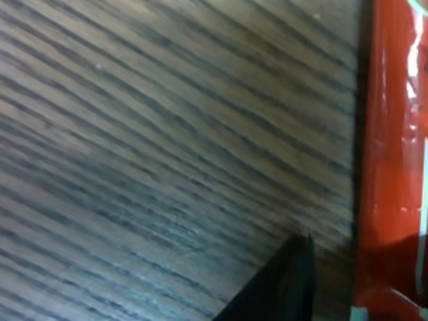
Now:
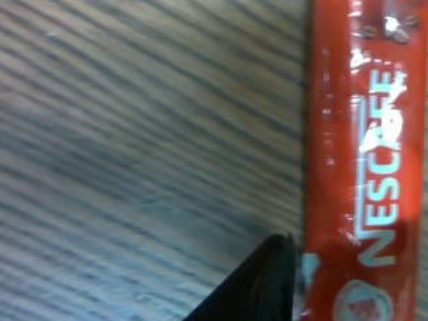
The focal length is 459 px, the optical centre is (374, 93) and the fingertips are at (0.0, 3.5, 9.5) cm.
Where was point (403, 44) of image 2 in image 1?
out of view
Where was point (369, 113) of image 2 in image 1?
out of view
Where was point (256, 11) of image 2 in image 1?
[316, 42]
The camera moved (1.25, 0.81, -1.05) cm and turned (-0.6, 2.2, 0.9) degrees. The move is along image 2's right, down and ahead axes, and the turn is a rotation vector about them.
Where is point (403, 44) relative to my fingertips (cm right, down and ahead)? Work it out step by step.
Same point in image 1: out of view, so can't triangulate
Depth ≈ 10.6 cm
Right of the camera = (x - centre x) * depth / focal length = (403 - 374) * 10.6 / 459 = 0.7 cm
Down from the camera = (y - centre y) * depth / focal length = (44 - 93) * 10.6 / 459 = -1.1 cm
From the fingertips = (right, down, depth) - fingertips = (0.7, -1.1, 10.6) - (0.0, 3.5, 9.5) = (0.7, -4.6, 1.1) cm
Between the fingers? no
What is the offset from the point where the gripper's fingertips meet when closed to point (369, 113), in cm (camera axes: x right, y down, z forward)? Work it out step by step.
Same point in image 1: out of view, so can't triangulate
Depth ≈ 10.3 cm
Right of the camera = (x - centre x) * depth / focal length = (369 - 374) * 10.3 / 459 = -0.1 cm
Down from the camera = (y - centre y) * depth / focal length = (113 - 93) * 10.3 / 459 = 0.4 cm
From the fingertips = (right, down, depth) - fingertips = (-0.1, 0.4, 10.3) - (0.0, 3.5, 9.5) = (-0.1, -3.1, 0.8) cm
Between the fingers? no
